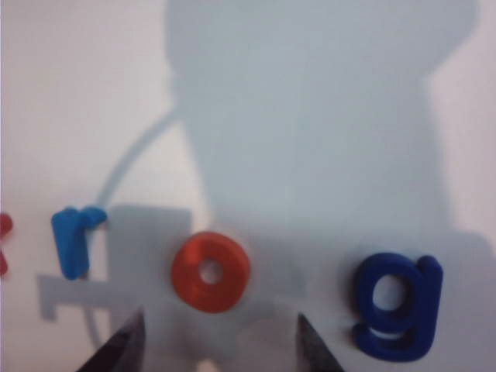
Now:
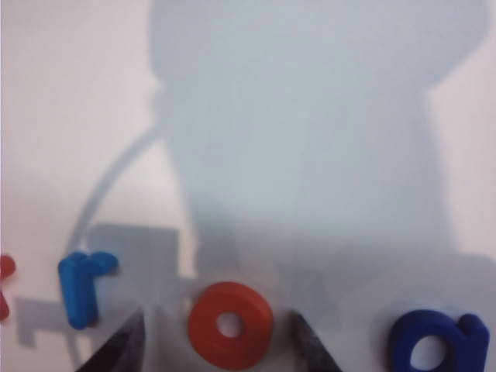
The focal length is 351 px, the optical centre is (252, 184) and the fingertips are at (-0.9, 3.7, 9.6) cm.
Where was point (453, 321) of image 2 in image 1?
[412, 262]
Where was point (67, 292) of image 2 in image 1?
[59, 244]
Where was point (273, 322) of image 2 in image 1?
[249, 271]
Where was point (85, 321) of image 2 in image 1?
[79, 271]
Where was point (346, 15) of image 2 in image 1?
out of view
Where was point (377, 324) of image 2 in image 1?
[343, 267]
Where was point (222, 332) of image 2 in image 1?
[203, 277]
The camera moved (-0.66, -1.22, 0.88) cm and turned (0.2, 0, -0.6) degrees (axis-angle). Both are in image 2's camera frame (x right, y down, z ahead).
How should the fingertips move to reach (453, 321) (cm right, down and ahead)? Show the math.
Match in image 1: (412, 262)
Lens distortion: small
Without the rotation = (412, 262) rotated by (-0.2, 0, 0.6) degrees = (411, 265)
Shift in y = 265 - 321 = -56 px
Pixels from centre = 265 - 184 = 81 px
Depth = (focal length * move down - pixels from centre * move ahead) / shift = (351 * (-1.22) - 81 * 0.88) / (-56) = (-428.22 - 71.28) / (-56) = -499.5 / (-56) = 8.9 cm
Right of the camera = (x - centre x) * depth / focal length = (453 - 252) * 8.9 / 351 = 5.1 cm
Down from the camera = (y - centre y) * depth / focal length = (321 - 184) * 8.9 / 351 = 3.5 cm
From the fingertips = (right, down, depth) - fingertips = (5.1, 3.5, 8.9) - (-0.9, 3.7, 9.6) = (6.0, -0.2, -0.7) cm
If I closed now, would that point be between the fingertips? no
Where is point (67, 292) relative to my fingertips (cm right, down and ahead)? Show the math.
Match in image 1: (59, 244)
Lens distortion: small
Without the rotation = (59, 244) rotated by (-0.2, 0, 0.6) degrees = (58, 243)
Shift in y = 243 - 292 = -49 px
Pixels from centre = 243 - 184 = 59 px
Depth = (focal length * move down - pixels from centre * move ahead) / shift = (351 * (-1.22) - 59 * 0.88) / (-49) = (-428.22 - 51.92) / (-49) = -480.14 / (-49) = 9.8 cm
Right of the camera = (x - centre x) * depth / focal length = (67 - 252) * 9.8 / 351 = -5.2 cm
Down from the camera = (y - centre y) * depth / focal length = (292 - 184) * 9.8 / 351 = 3.0 cm
From the fingertips = (right, down, depth) - fingertips = (-5.2, 3.0, 9.8) - (-0.9, 3.7, 9.6) = (-4.3, -0.7, 0.2) cm
If I closed now, would that point be between the fingertips? maybe
